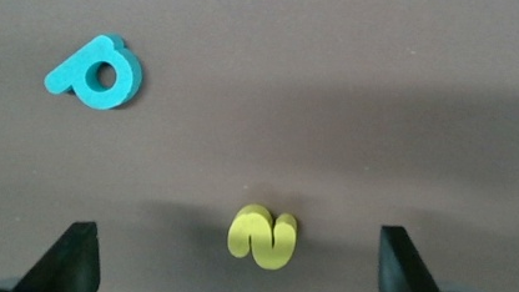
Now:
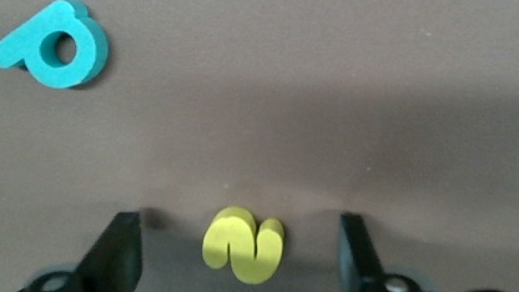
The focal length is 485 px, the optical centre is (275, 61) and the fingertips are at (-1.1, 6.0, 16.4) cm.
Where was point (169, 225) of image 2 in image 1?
[198, 221]
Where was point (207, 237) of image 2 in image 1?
[231, 231]
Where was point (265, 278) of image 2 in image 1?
[281, 265]
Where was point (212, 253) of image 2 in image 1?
[236, 244]
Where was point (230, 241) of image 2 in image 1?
[251, 233]
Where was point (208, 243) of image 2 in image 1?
[233, 236]
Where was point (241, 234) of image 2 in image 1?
[260, 227]
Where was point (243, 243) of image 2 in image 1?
[262, 235]
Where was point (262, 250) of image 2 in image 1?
[279, 240]
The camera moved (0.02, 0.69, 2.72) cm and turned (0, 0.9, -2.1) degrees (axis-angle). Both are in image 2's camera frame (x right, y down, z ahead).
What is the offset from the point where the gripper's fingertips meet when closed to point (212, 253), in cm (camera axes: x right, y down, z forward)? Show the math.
Same point in image 1: (236, 244)
Lens distortion: small
Corrected for the turn = (236, 244) rotated by (0, -0.9, 2.1) degrees = (222, 243)
Shift in x = 222 − 212 = 10 px
Pixels from centre = 222 − 275 = -53 px
Depth = (focal length × move right − pixels from centre × move ahead) ÷ shift = (485 × 0.02 − (-53) × 2.72) ÷ 10 = (9.7 − (-144.16)) ÷ 10 = 153.86 ÷ 10 = 15.4 cm
Right of the camera = (x − centre x) × depth ÷ focal length = (212 − 275) × 15.4 ÷ 485 = -2.0 cm
Down from the camera = (y − centre y) × depth ÷ focal length = (253 − 61) × 15.4 ÷ 485 = 6.1 cm
Offset = (right, down, depth) − fingertips = (-2.0, 6.1, 15.4) − (-1.1, 6.0, 16.4) = (-0.9, 0.1, -1.0) cm
If I closed now, would that point be between the fingertips? yes
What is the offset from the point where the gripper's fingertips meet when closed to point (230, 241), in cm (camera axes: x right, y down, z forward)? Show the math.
Same point in image 1: (251, 233)
Lens distortion: small
Corrected for the turn = (251, 233) rotated by (0, -0.9, 2.1) degrees = (237, 232)
Shift in y = 232 − 241 = -9 px, too small to triangulate
Estimated depth ≈ 15.1 cm
Right of the camera = (x − centre x) × depth ÷ focal length = (230 − 275) × 15.1 ÷ 485 = -1.4 cm
Down from the camera = (y − centre y) × depth ÷ focal length = (241 − 61) × 15.1 ÷ 485 = 5.6 cm
Offset = (right, down, depth) − fingertips = (-1.4, 5.6, 15.1) − (-1.1, 6.0, 16.4) = (-0.3, -0.4, -1.3) cm
If I closed now, would that point be between the fingertips? yes
